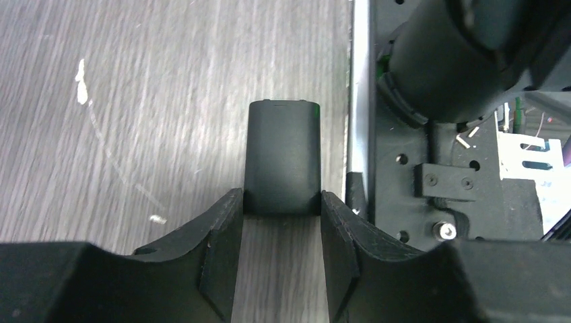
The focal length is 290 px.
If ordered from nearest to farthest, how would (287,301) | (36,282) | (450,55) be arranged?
(36,282)
(450,55)
(287,301)

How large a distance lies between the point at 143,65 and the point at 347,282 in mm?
158

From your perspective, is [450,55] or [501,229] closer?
[450,55]

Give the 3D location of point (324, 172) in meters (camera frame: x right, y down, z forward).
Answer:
(0.021, 0.006, 0.160)

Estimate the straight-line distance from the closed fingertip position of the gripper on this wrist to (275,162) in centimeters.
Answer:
1.8

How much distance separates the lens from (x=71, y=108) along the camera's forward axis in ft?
0.519

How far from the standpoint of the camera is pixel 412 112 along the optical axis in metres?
0.151

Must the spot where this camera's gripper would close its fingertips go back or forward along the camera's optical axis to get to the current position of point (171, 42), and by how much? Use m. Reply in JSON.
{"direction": "forward", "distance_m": 0.022}

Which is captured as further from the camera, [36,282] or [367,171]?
[367,171]

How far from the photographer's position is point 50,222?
144mm

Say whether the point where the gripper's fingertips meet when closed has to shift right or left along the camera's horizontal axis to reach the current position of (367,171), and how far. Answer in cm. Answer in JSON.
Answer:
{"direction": "right", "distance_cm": 4.8}

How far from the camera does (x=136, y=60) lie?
16.7 cm

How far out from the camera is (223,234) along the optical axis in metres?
0.103

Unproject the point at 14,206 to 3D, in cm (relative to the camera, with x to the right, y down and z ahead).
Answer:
(-13.6, 2.3, 14.5)

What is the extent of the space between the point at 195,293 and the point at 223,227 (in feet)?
0.106

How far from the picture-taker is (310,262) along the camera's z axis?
149mm

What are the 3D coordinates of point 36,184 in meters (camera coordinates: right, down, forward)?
(-0.128, 0.012, 0.148)

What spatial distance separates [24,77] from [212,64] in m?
0.103

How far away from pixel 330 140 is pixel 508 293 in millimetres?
136

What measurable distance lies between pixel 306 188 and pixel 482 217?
9.2 cm

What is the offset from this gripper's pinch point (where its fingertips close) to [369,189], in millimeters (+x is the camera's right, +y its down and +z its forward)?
(48, -4, 7)

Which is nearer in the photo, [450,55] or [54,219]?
[450,55]

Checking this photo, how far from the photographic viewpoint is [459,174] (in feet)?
0.481

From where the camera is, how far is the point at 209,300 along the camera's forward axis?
0.274 ft

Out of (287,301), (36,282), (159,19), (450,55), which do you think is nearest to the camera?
(36,282)

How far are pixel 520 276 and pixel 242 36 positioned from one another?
0.579 feet

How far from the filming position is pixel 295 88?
6.69 inches
